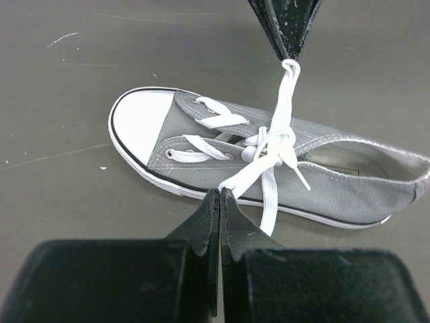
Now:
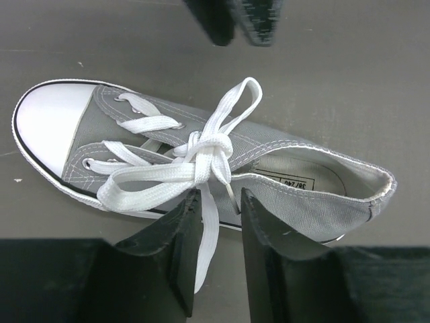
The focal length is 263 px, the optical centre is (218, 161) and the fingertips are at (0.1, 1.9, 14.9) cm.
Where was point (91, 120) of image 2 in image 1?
[173, 118]
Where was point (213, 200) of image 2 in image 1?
[275, 184]
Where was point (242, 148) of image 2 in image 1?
[302, 139]
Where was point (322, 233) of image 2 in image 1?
[369, 214]
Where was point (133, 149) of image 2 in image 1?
[209, 141]
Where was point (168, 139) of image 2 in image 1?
[241, 132]
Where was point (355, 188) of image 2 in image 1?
[398, 176]
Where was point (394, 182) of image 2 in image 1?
out of view
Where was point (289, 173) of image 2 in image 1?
[336, 165]
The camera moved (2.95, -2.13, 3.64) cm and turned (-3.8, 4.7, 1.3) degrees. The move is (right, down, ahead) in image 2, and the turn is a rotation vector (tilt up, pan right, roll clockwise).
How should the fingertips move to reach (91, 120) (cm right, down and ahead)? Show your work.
In image 1: (173, 118)
Lens distortion: small
With the camera's turn undone = (173, 118) rotated by (3.8, -4.7, -1.3) degrees = (148, 100)
Disparity in x = 148 - 91 = 57 px
Pixels from centre = 148 - 218 = -70 px
Depth = (focal length · move right - pixels from centre · move ahead) / disparity = (263 · 2.95 - (-70) · 3.64) / 57 = (775.85 - (-254.8)) / 57 = 1030.65 / 57 = 18.1 cm
Right of the camera = (x - centre x) · depth / focal length = (91 - 218) · 18.1 / 263 = -8.7 cm
Down from the camera = (y - centre y) · depth / focal length = (120 - 161) · 18.1 / 263 = -2.8 cm
Offset = (right, down, depth) - fingertips = (-8.7, -2.8, 18.1) - (0.1, 1.9, 14.9) = (-8.8, -4.7, 3.2) cm
Would the fingertips close on that exact spot? no
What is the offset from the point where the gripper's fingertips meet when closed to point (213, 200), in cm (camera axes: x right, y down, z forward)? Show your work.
In image 1: (275, 184)
Lens distortion: small
With the camera's turn undone = (275, 184) rotated by (3.8, -4.7, -1.3) degrees = (253, 165)
Disparity in x = 253 - 213 = 40 px
Pixels from centre = 253 - 218 = 35 px
Depth = (focal length · move right - pixels from centre · move ahead) / disparity = (263 · 2.95 - 35 · 3.64) / 40 = (775.85 - 127.4) / 40 = 648.45 / 40 = 16.2 cm
Right of the camera = (x - centre x) · depth / focal length = (213 - 218) · 16.2 / 263 = -0.3 cm
Down from the camera = (y - centre y) · depth / focal length = (200 - 161) · 16.2 / 263 = 2.4 cm
Offset = (right, down, depth) - fingertips = (-0.3, 2.4, 16.2) - (0.1, 1.9, 14.9) = (-0.4, 0.5, 1.3) cm
Would the fingertips close on that exact spot? maybe
